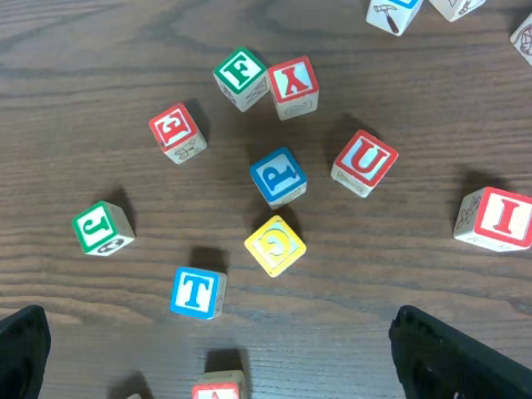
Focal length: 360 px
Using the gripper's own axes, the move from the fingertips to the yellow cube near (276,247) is 3.9 cm right, 5.8 cm down and 12.5 cm forward.
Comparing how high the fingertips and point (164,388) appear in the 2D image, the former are higher.
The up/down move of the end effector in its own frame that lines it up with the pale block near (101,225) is 6.0 cm down.
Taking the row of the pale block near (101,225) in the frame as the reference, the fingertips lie below it.
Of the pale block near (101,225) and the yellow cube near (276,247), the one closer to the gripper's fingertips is the yellow cube.
